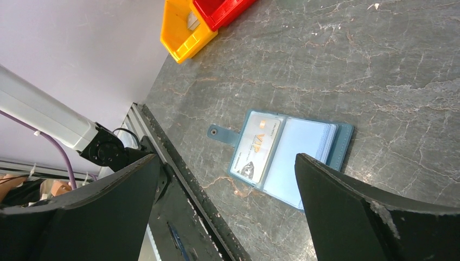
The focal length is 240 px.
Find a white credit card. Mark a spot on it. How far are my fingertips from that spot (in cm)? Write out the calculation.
Where the fingertips would meet: at (227, 158), depth ≈ 14.9 cm
White credit card: at (262, 125), depth ≈ 32.2 cm
Forward = object depth - fingertip depth = 32.2 - 14.9 = 17.3 cm
Right of the fingertips ≈ 4.8 cm
Down from the fingertips ≈ -2.5 cm
Straight-line distance = √(forward² + right² + down²) = √(17.3² + 4.8² + (-2.5)²) = 18.1 cm
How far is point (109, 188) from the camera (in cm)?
8.9
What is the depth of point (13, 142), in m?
0.64
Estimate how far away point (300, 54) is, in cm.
32.5
